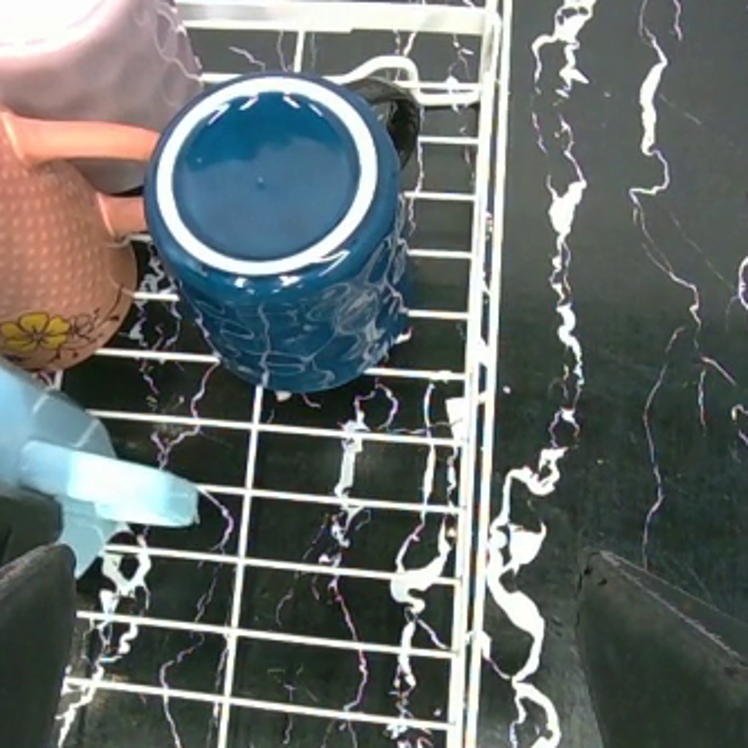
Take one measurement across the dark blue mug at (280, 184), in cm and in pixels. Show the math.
True size ≈ 10.9 cm
Edges: (266, 385), (288, 74)
Size in the image = √((288 − 266)² + (385 − 74)²) = 312 px
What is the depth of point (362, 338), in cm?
31.5
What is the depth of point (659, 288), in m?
0.389
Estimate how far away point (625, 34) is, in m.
0.418
